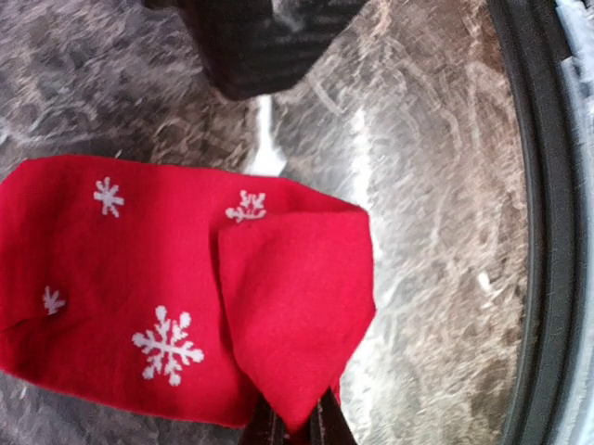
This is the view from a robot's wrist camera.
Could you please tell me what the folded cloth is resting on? On a shiny, marbled surface.
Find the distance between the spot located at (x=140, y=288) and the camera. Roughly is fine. about 9 cm
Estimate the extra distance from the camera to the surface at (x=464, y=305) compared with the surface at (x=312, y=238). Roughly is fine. about 2 cm
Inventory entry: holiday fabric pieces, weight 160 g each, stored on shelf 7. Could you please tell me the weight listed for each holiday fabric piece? The listed weight is 160 g each.
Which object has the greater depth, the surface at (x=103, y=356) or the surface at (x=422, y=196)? the surface at (x=422, y=196)
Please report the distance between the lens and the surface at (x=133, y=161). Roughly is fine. about 9 cm
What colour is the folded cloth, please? The folded cloth is red.
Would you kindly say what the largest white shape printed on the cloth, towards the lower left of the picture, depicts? It depicts a snowflake.
